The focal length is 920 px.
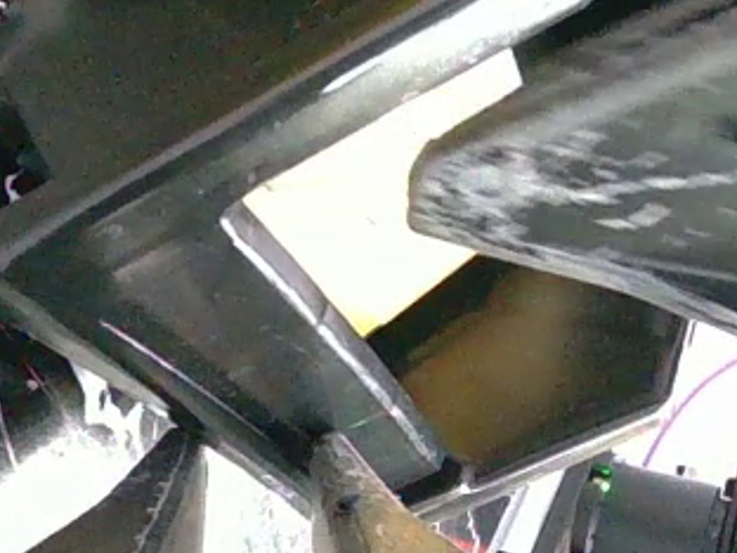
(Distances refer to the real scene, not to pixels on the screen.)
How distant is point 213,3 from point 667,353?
0.110 meters

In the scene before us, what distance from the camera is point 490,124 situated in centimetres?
10.2

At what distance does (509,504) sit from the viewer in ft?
1.271

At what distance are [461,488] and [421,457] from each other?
0.012 m

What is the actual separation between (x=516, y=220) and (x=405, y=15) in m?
0.033

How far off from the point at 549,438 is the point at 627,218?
0.075 m

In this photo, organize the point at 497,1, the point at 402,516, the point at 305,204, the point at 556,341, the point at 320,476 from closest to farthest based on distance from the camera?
the point at 497,1
the point at 402,516
the point at 320,476
the point at 305,204
the point at 556,341

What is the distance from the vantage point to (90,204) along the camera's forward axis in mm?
90

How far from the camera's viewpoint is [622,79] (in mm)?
95

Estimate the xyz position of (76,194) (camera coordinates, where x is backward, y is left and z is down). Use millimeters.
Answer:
(-90, 29, -8)

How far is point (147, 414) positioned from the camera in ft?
0.529

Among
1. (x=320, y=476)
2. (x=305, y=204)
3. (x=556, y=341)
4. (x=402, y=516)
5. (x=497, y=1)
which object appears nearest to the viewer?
(x=497, y=1)

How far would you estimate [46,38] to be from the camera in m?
0.113

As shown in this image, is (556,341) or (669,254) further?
(556,341)

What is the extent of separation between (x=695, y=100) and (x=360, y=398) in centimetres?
6.7

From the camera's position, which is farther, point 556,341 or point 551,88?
point 556,341

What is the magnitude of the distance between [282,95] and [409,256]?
0.301 feet

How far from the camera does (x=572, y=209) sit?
106 mm

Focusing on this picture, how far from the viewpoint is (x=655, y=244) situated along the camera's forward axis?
0.355 ft

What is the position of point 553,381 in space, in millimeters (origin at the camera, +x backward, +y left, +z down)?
(-178, -35, 20)

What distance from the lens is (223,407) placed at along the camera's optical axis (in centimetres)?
13.0

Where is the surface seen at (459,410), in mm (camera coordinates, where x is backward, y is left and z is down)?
(-179, -17, 26)

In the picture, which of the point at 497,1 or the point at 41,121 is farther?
the point at 41,121
